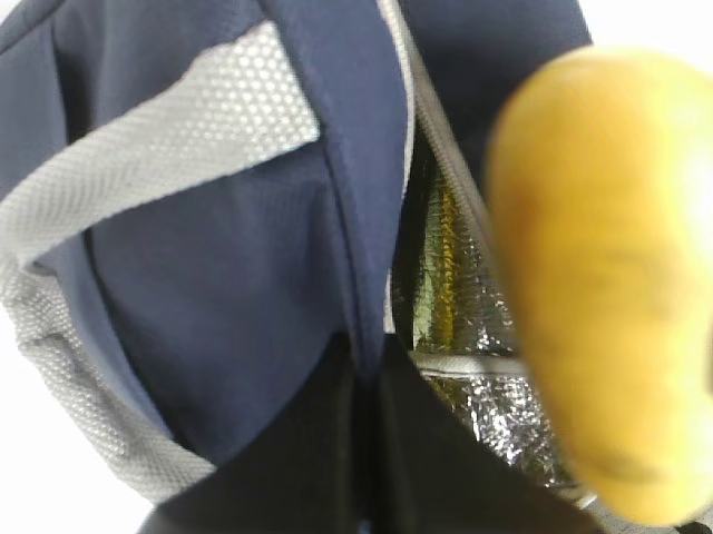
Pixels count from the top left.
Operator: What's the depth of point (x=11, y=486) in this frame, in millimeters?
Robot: 251 millimeters
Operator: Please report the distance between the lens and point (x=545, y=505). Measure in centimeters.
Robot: 6.0 centimeters
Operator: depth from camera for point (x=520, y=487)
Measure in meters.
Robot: 0.065 meters
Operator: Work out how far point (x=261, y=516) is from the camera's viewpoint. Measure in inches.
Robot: 2.2 inches
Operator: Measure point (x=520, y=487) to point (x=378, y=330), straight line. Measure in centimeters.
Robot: 4.2 centimeters
